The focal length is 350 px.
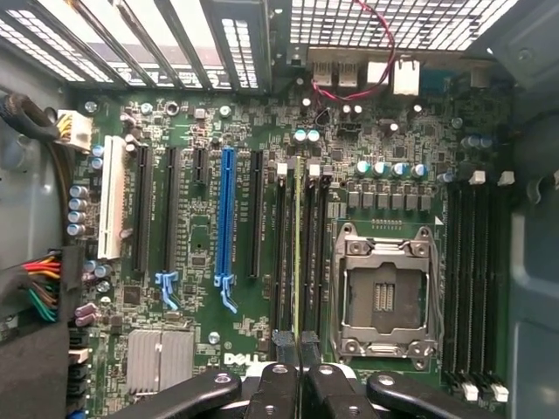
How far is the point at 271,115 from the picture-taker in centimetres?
25.3

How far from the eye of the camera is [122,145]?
245mm

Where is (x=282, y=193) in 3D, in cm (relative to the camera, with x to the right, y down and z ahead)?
(0.3, -1.4, 24.8)

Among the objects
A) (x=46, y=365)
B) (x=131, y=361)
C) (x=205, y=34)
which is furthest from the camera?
(x=131, y=361)

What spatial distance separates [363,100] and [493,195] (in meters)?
0.116

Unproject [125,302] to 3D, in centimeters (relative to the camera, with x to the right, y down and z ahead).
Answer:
(-11.1, 6.5, 24.8)

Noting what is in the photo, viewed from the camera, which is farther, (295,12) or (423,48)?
(423,48)

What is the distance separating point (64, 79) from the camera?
238mm

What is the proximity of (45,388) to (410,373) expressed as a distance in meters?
0.239

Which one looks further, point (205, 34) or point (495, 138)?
point (495, 138)

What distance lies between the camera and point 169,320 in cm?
24.9

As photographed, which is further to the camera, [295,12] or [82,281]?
[82,281]

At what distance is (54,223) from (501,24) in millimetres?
308

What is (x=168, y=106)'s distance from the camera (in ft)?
0.829

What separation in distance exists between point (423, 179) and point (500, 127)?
71 mm

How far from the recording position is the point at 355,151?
25.2cm

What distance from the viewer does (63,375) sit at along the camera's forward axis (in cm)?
21.9

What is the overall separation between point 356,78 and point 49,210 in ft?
0.766

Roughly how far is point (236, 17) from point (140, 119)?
129 mm

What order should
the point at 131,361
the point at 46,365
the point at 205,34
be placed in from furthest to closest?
the point at 131,361, the point at 46,365, the point at 205,34

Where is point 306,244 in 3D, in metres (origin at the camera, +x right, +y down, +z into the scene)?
(0.020, 0.023, 0.248)

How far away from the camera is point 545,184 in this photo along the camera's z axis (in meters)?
0.222

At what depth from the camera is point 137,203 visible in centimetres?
24.2
